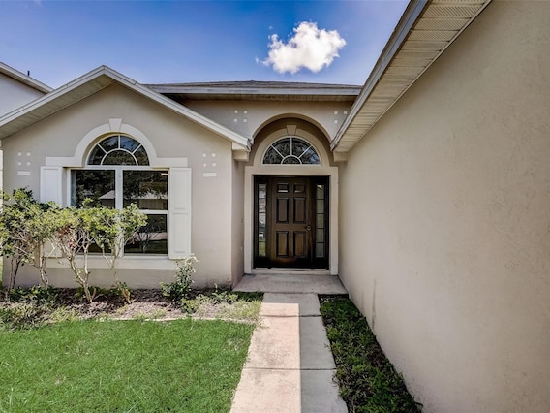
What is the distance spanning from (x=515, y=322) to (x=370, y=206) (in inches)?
121

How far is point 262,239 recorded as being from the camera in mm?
8314

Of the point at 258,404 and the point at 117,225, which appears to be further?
the point at 117,225

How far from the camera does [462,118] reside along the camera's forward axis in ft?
6.60

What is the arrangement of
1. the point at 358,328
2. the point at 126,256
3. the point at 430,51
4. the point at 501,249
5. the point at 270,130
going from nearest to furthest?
the point at 501,249 → the point at 430,51 → the point at 358,328 → the point at 126,256 → the point at 270,130

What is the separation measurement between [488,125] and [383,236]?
2.26m

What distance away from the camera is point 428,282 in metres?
2.51

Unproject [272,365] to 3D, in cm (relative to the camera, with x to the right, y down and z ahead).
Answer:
(-2, 199, 358)

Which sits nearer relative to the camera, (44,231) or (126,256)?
(44,231)

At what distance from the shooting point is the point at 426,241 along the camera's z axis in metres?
2.55

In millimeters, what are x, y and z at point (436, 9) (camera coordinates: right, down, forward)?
(1060, -1293, 1814)

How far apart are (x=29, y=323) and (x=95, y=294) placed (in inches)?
47.5

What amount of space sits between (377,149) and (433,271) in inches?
87.9

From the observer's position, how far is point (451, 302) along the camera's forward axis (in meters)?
2.12

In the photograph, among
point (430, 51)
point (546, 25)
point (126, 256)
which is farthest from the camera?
point (126, 256)

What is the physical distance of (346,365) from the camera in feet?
11.4

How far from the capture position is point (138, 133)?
20.9 ft

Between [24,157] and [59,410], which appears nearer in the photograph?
[59,410]

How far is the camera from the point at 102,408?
285cm

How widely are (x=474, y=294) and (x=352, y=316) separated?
3.33 metres

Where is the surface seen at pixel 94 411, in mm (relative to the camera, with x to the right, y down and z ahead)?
(-1726, 1965, 2808)

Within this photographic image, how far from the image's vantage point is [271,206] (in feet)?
27.2

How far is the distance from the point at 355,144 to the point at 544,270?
461cm
